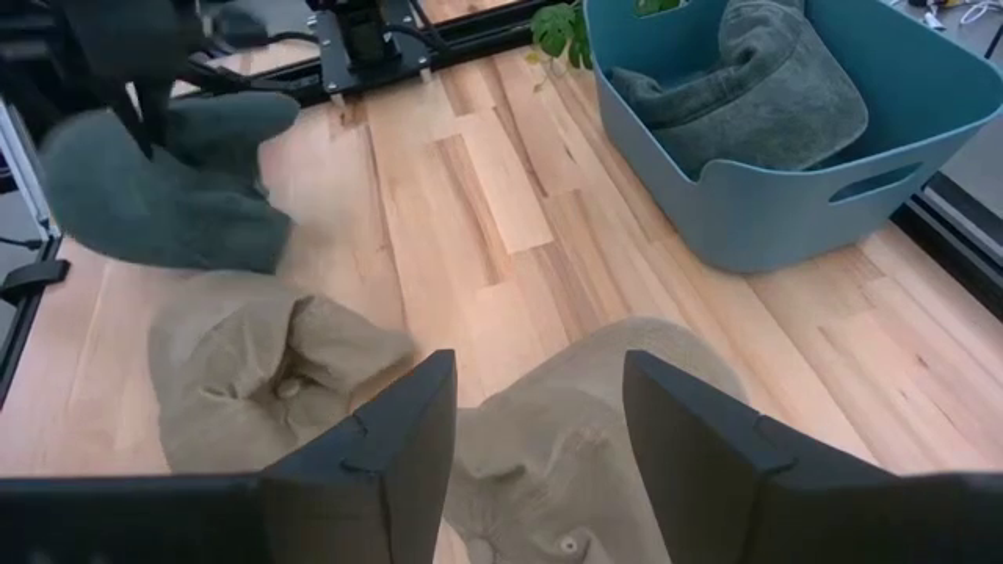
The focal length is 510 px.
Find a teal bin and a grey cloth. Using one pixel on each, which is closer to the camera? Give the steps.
Teal bin: at (760, 218), depth ~ 32.0 cm
Grey cloth: at (771, 112), depth ~ 35.5 cm
Comparison: 32.0 < 35.5
Closer to the camera: teal bin
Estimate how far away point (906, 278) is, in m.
0.368
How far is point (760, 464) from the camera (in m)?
0.061
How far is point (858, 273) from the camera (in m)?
0.375
